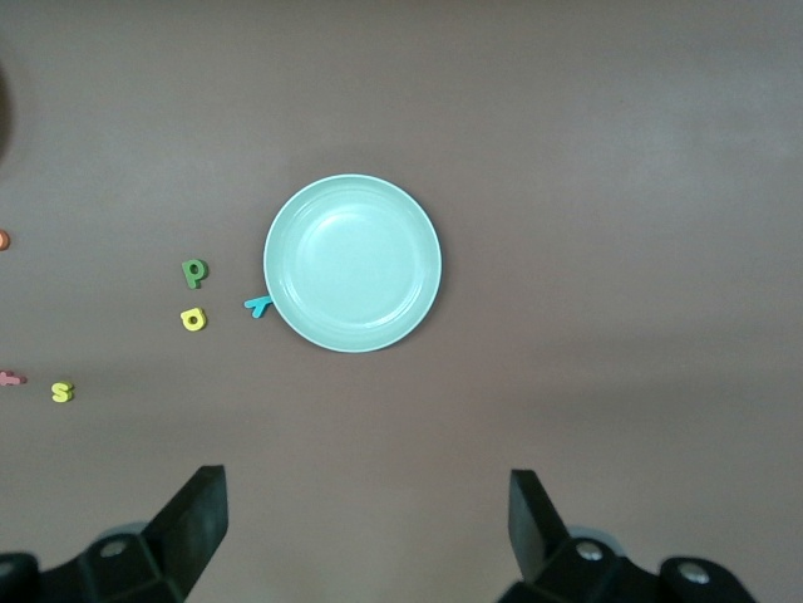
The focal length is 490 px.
How much distance separates the camera from the blue plate near x=353, y=250? (in inches) Answer in JSON.
Answer: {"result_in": 22.0}
Tell me how wide the blue plate near x=353, y=250 is. (in inches) Answer in JSON.
Answer: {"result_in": 7.8}
